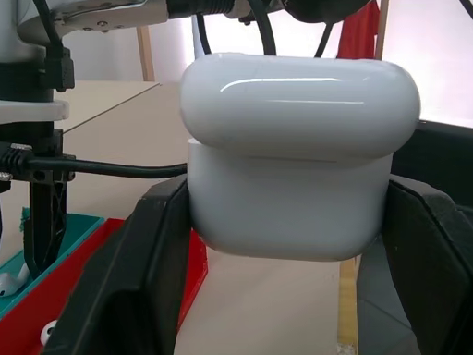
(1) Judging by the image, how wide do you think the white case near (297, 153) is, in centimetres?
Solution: 4.8 cm.
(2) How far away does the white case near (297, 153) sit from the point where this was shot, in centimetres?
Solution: 7.7 cm.
